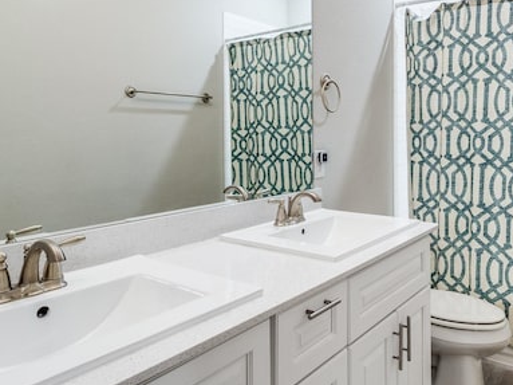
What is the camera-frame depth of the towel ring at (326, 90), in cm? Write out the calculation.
Edges: (327, 74), (331, 114)
Physical size parallel to the image plane ≈ 17.8 cm
Apparent size = sqrt((331 - 327)^2 + (114 - 74)^2) = 40 px
Focal length ≈ 440 px
Depth = focal length * physical size / apparent size = 440 * 17.8 / 40 = 195.8 cm
